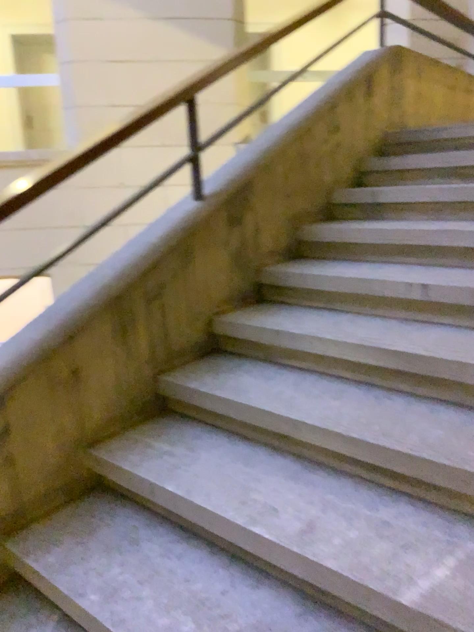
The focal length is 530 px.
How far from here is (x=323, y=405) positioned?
1.63 meters

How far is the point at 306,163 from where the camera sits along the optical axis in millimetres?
2672

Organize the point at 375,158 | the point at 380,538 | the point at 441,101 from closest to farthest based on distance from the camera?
the point at 380,538, the point at 375,158, the point at 441,101

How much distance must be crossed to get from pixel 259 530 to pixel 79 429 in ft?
2.54

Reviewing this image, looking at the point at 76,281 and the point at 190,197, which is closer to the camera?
the point at 76,281

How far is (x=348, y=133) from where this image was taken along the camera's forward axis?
9.77 feet

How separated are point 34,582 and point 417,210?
2177mm

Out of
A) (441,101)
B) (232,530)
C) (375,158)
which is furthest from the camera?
(441,101)

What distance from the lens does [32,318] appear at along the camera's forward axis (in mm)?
1791

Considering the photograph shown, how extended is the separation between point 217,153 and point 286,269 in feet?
2.24

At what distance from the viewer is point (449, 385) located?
5.37ft

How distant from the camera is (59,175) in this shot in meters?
1.71

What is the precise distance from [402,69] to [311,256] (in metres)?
1.78

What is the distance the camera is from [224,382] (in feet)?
6.08

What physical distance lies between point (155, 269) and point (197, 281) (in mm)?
234

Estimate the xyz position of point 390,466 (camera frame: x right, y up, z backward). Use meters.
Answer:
(0.41, -0.42, -1.41)

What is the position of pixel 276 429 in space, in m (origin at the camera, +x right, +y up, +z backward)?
(0.13, -0.37, -1.64)

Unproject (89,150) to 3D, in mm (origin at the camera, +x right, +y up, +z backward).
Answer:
(-495, 533, -1782)

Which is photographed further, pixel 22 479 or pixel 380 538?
pixel 22 479

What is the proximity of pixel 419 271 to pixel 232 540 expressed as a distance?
1211 millimetres

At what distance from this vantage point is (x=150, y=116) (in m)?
1.96

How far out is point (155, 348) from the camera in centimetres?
201

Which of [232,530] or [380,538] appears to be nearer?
[380,538]
